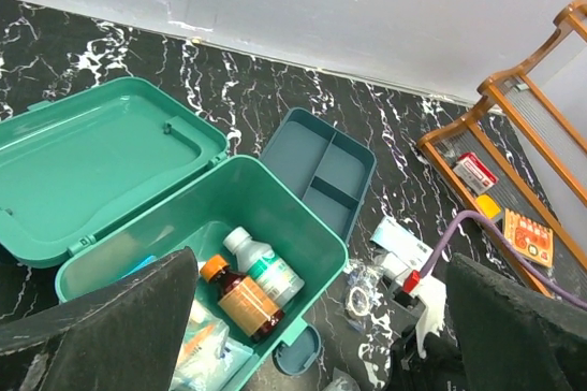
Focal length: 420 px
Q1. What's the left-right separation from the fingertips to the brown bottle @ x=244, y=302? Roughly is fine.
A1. 8 centimeters to the left.

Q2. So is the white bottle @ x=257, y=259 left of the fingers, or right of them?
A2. Left.

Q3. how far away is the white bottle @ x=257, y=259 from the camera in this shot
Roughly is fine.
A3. 46 centimeters.

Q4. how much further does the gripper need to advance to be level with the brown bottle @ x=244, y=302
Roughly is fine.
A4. 12 centimeters.

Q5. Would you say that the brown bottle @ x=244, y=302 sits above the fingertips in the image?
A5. No.

